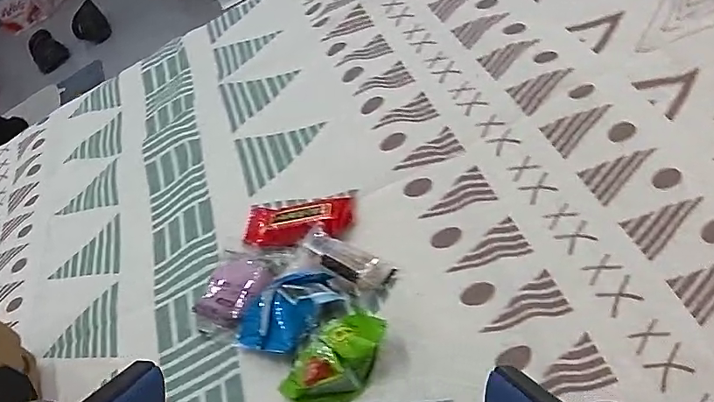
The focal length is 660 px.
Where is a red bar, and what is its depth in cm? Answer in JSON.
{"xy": [298, 218], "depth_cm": 39.2}
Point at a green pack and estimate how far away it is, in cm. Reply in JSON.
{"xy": [334, 359], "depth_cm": 30.1}
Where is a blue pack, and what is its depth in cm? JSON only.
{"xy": [281, 315], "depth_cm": 33.2}
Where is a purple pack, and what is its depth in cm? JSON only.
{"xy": [228, 292], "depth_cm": 36.6}
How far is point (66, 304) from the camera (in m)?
0.451
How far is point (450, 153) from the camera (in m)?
0.396
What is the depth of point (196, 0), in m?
1.836
